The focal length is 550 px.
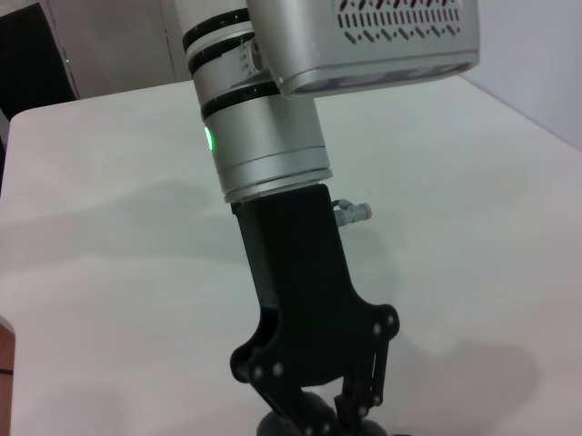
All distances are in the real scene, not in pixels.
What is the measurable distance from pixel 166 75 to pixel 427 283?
1.464 metres

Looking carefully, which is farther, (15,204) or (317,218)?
(15,204)

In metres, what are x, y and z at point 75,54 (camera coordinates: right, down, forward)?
(-0.684, -0.510, 1.712)

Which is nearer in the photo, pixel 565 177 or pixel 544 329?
pixel 544 329

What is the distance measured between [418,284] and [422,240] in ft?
0.189

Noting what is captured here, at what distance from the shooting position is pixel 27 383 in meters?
0.387

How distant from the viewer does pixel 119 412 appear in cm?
36.7

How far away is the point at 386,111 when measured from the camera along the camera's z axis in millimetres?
687

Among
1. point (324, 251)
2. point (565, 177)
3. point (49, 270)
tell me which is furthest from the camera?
point (565, 177)

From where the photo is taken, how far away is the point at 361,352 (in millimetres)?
259

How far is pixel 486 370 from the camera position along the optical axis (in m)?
0.383

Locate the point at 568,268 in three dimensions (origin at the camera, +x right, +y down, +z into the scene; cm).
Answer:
(22.3, 4.0, 45.7)

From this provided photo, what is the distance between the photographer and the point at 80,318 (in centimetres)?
43.5

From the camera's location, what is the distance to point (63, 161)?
2.057 ft

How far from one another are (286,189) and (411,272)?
0.793 ft

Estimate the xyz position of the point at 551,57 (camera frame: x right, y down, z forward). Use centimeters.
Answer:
(27.1, -17.3, 59.2)

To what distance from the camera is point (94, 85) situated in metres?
1.779

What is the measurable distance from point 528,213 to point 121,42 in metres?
1.476

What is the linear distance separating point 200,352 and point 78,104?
475 millimetres

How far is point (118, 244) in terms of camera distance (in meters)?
0.505

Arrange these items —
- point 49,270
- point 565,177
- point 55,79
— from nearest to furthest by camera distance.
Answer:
point 49,270
point 565,177
point 55,79

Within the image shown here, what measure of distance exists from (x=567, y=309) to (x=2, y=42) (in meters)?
1.205

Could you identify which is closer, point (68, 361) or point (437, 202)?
point (68, 361)
